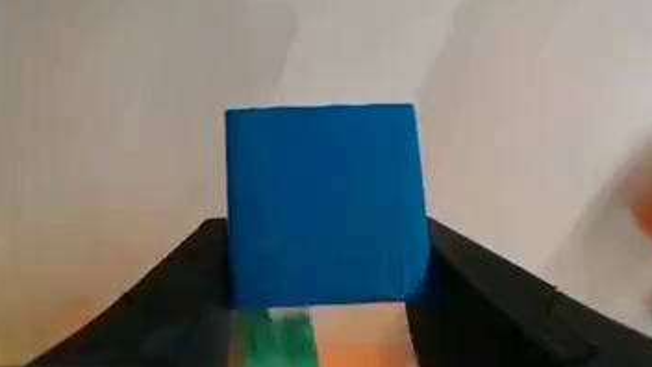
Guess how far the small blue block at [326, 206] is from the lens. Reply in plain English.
The estimated depth of the small blue block at [326, 206] from the camera is 8.7 centimetres.
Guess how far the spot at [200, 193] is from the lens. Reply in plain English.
The estimated depth of the spot at [200, 193] from the camera is 21.6 centimetres.
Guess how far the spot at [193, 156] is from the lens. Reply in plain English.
The estimated depth of the spot at [193, 156] from the camera is 20.6 centimetres.
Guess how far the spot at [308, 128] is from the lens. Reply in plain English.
The estimated depth of the spot at [308, 128] from the camera is 8.9 centimetres.
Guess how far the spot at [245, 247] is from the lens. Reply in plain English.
The estimated depth of the spot at [245, 247] from the camera is 8.4 centimetres.
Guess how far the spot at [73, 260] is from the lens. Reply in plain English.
The estimated depth of the spot at [73, 260] from the camera is 22.7 centimetres.
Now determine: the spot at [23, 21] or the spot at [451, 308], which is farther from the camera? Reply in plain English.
Looking at the spot at [23, 21] and the spot at [451, 308], the one further back is the spot at [23, 21].
